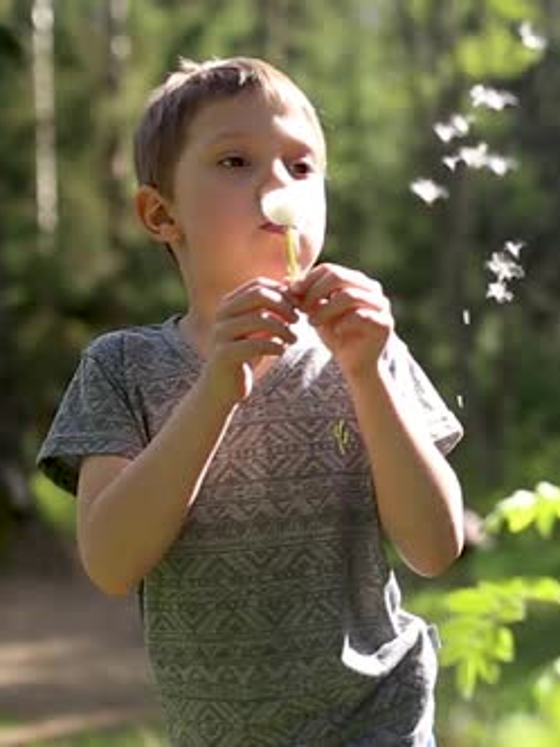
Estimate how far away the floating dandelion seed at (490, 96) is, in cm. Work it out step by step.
Edge pixels: (468, 94), (517, 102)
Actual size ≈ 7.4 cm
Apparent size = √((517 - 468)² + (102 - 94)²) = 50 px
Focal length ≈ 1620 px
Depth = focal length × actual size / apparent size = 1620 × 7.4 / 50 = 239.8 cm
